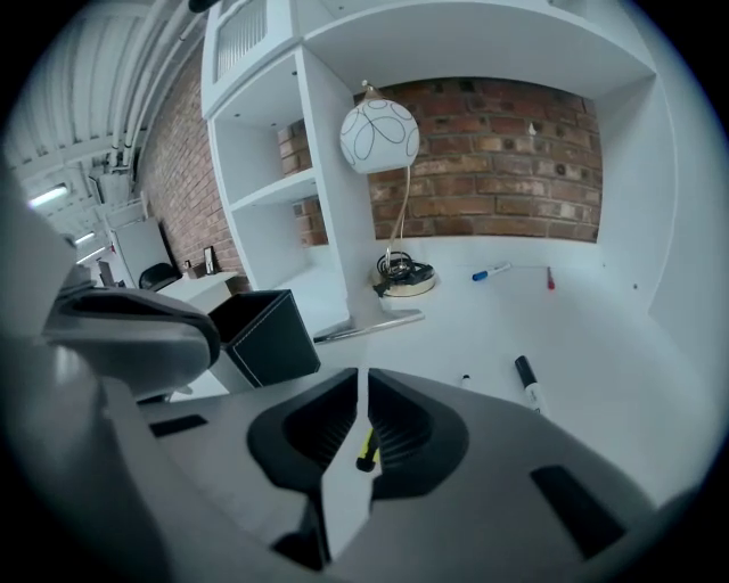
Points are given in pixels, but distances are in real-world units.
Query: Please estimate how far point column 354, row 317 lies from point column 319, row 153.
Result: Approx. 26.3 centimeters.
Query: Is point column 383, row 285 farther from the camera than point column 288, row 244, or is it the other way around?
Result: Point column 288, row 244.
Query: is the camera less than 31 centimeters away from point column 319, row 153
Answer yes or no.
Result: Yes.
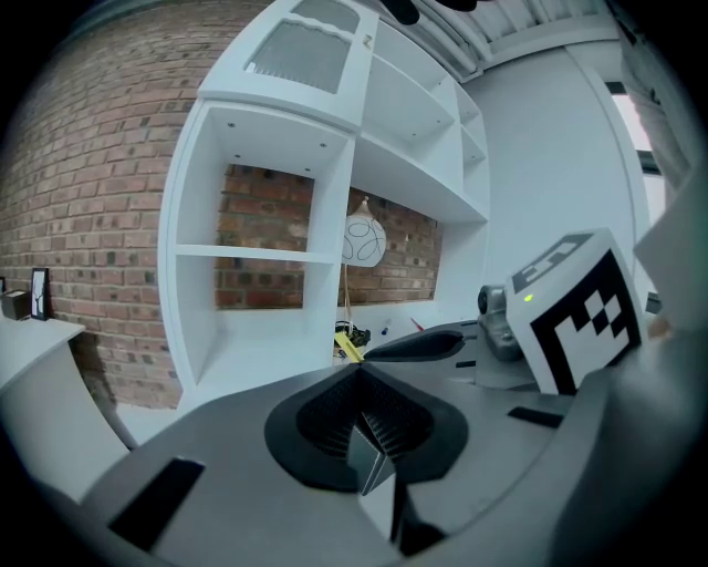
Query: Please estimate how far point column 375, row 328 lies from point column 418, row 219.
Result: Approx. 58.7 centimeters.
Query: Is point column 434, row 352 farther from the camera than point column 489, row 179, or is it the other way around?
Result: Point column 489, row 179.
Query: is the camera less than 130 centimeters away from point column 418, row 219
Answer yes or no.
Result: Yes.
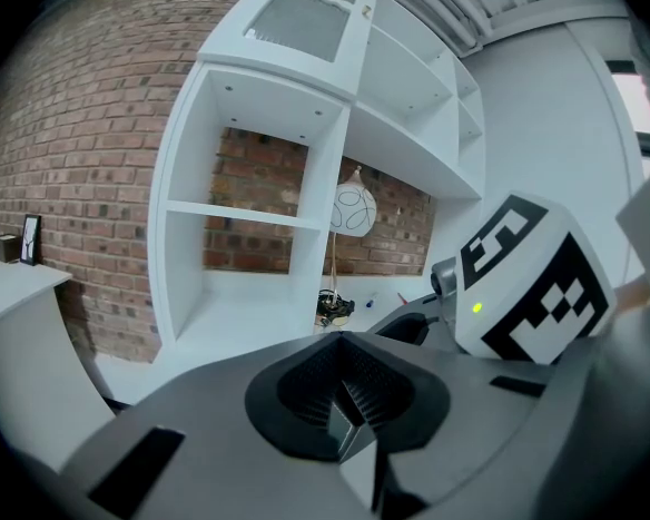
Query: Please estimate how far point column 465, row 198 lies from point column 284, row 199.
Result: Approx. 79.5 centimeters.
Query: Is point column 444, row 219 farther from the camera than point column 284, row 199, or is it the other way around?
Result: Point column 444, row 219.
Query: is the camera less than 40 centimeters away from point column 465, row 198
Answer yes or no.
Result: No.
